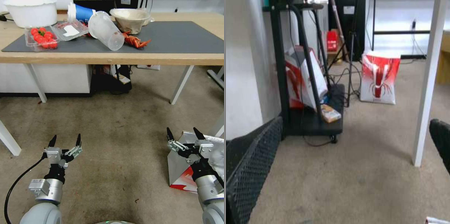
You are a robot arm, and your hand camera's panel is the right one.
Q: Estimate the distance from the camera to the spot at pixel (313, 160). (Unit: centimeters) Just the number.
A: 93.7
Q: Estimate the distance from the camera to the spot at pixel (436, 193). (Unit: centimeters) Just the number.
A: 73.6
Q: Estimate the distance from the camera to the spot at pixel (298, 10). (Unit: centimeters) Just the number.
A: 91.7
